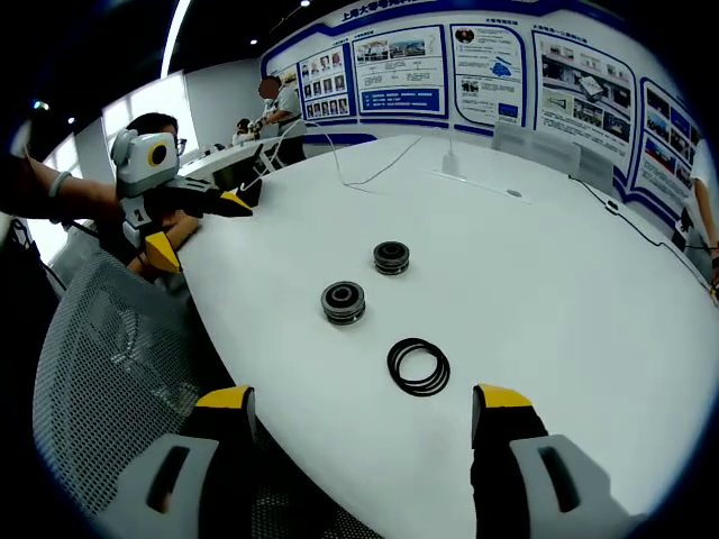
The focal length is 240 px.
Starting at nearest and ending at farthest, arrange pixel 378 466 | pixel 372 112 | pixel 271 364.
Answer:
pixel 378 466 → pixel 271 364 → pixel 372 112

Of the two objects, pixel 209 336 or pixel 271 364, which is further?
pixel 209 336

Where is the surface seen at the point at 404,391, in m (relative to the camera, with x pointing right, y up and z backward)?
(0.031, -0.086, -0.165)

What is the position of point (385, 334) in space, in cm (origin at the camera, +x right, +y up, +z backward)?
(2.0, -5.0, -20.8)

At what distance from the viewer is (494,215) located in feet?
1.196

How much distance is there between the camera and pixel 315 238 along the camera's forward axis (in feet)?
1.114

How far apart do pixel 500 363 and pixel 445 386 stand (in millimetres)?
55

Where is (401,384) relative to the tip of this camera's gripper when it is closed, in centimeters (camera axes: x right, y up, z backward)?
(2.5, -2.0, -4.2)

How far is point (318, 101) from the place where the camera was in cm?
259.6

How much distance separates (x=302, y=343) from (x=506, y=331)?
191 millimetres

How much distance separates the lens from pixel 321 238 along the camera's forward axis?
338 millimetres

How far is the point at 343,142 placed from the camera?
281.9 centimetres

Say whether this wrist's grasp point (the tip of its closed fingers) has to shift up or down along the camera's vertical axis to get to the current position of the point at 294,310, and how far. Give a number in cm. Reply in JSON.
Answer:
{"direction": "up", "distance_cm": 2.8}

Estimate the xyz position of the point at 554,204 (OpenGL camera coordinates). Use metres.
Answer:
(0.452, 0.173, -0.409)

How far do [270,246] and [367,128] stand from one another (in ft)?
9.021

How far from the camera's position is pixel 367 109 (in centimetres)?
226.7

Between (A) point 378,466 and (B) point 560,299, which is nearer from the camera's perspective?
(A) point 378,466

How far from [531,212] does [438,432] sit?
0.439 meters

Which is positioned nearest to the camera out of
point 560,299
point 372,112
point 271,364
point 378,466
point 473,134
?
point 378,466

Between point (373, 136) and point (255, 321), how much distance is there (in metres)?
2.850

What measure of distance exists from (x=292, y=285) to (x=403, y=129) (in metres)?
2.553

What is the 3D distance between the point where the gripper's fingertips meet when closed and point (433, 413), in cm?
6.4

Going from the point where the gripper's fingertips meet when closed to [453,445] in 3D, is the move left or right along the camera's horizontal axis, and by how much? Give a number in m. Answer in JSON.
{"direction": "right", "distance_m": 0.058}

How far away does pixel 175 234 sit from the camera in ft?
1.193

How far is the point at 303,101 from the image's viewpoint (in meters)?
2.747

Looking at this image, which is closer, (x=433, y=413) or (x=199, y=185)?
(x=433, y=413)

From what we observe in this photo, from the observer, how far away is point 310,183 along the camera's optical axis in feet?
1.785
